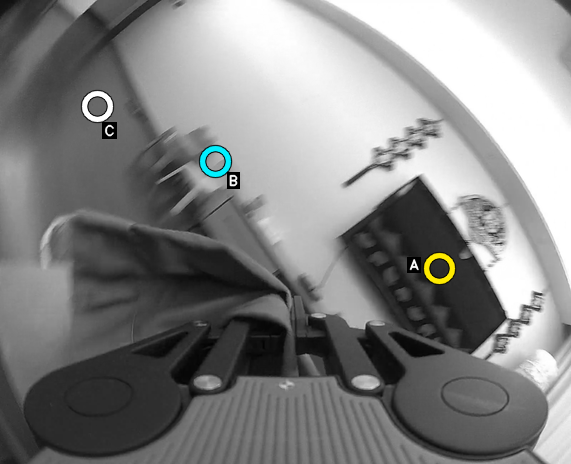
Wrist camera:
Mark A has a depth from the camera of 5.8ft.
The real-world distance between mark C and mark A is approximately 9.4ft.
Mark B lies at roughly 7.1ft from the camera.
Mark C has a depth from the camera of 4.7ft.
